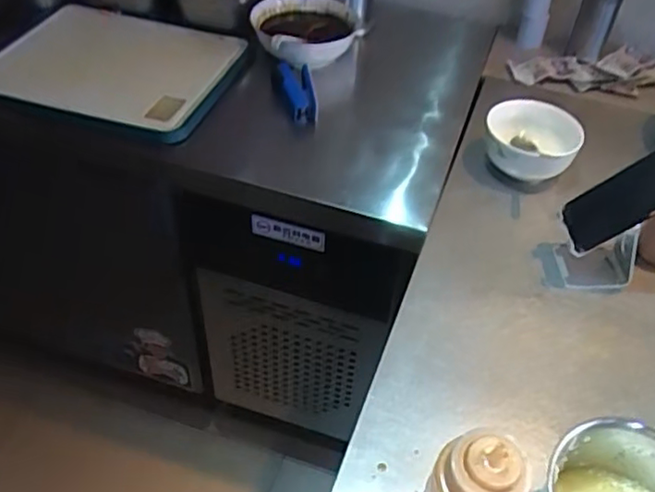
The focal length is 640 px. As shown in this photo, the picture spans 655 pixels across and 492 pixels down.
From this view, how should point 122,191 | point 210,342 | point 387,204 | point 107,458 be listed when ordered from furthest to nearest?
point 107,458, point 210,342, point 122,191, point 387,204

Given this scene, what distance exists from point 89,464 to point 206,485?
0.835 ft

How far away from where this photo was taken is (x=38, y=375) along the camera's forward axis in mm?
1428

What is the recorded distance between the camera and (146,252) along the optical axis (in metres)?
1.06

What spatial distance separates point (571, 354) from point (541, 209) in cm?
23.4

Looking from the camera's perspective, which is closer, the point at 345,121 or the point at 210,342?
the point at 345,121

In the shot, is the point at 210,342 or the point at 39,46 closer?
the point at 39,46

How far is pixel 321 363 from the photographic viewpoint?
1.11 metres

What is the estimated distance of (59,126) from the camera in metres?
0.90

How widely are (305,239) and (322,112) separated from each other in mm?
208

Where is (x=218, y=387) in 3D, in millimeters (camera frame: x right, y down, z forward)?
(-213, 277, 1255)

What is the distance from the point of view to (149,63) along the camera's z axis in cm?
105.7

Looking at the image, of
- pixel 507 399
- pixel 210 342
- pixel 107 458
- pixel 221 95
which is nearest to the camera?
pixel 507 399

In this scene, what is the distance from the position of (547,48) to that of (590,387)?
0.72 meters

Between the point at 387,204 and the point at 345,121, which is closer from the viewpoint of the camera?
the point at 387,204

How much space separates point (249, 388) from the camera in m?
1.23

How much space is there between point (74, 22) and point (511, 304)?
84.1 cm

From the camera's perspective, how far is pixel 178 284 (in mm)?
1097

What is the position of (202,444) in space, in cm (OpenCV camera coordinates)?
(-27.4, 43.6, 141.3)

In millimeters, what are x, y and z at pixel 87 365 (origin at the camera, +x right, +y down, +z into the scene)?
(-537, 268, 1447)

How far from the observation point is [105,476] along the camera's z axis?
4.531 feet

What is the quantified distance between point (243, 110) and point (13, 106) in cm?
33.6

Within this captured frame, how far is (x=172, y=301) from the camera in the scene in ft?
3.72
